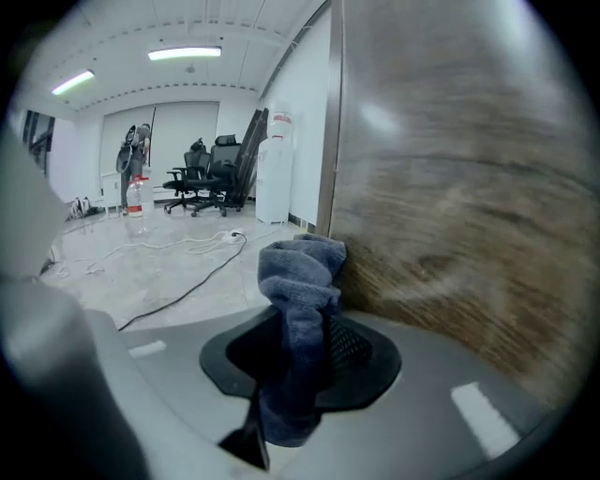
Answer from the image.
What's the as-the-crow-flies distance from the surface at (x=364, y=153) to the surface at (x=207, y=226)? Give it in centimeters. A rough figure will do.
Somewhere around 137 centimeters.

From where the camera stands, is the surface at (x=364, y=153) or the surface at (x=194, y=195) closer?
Should be the surface at (x=364, y=153).

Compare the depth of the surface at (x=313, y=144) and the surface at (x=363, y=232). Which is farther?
Farther: the surface at (x=313, y=144)

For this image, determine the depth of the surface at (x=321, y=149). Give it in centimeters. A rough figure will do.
That's 94 centimeters.

